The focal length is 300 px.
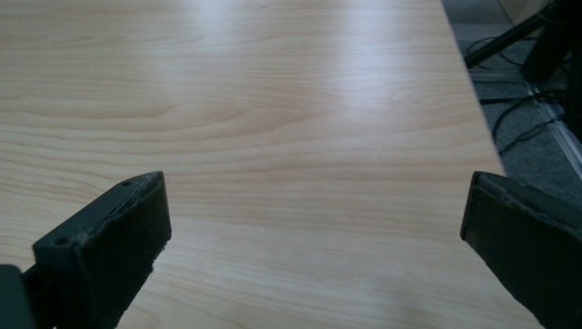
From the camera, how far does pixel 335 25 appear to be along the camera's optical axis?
10.47 inches

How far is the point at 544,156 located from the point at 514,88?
38.2 centimetres

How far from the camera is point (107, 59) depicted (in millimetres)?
260

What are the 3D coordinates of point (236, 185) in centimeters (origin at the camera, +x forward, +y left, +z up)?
(16.0, 2.9, -1.2)

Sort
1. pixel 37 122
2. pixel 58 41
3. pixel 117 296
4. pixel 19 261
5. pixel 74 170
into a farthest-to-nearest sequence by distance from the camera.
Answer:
pixel 58 41
pixel 37 122
pixel 74 170
pixel 19 261
pixel 117 296

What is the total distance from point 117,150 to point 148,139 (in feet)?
0.065

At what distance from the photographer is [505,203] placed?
72 millimetres

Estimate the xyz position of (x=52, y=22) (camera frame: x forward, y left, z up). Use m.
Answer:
(0.320, 0.257, 0.153)

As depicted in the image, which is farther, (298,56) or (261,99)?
(298,56)

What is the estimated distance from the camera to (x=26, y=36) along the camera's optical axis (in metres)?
0.303

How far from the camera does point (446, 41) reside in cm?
23.5

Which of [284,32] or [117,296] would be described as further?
[284,32]

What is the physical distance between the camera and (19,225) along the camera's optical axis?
15.5cm

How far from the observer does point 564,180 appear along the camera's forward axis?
36.71 inches

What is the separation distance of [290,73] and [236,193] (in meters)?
0.111

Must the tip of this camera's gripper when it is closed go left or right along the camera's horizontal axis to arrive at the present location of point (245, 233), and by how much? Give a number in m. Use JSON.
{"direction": "left", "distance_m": 0.030}

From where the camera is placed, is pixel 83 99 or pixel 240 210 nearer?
pixel 240 210

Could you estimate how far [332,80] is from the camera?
0.214 metres

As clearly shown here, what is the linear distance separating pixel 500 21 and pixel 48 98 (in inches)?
71.84

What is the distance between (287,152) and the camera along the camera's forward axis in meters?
0.172

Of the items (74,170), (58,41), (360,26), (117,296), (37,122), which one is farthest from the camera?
(58,41)

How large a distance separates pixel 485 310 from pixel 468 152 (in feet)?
0.270

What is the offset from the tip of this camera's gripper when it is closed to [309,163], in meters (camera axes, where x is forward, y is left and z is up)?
(0.054, -0.002, 0.007)

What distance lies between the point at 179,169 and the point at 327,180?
85 millimetres

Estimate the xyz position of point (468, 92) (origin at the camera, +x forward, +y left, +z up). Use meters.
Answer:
(0.194, -0.117, 0.047)

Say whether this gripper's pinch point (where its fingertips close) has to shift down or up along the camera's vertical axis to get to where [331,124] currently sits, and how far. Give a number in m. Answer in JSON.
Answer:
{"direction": "up", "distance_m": 0.031}

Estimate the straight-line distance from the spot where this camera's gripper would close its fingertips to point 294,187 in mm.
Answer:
45
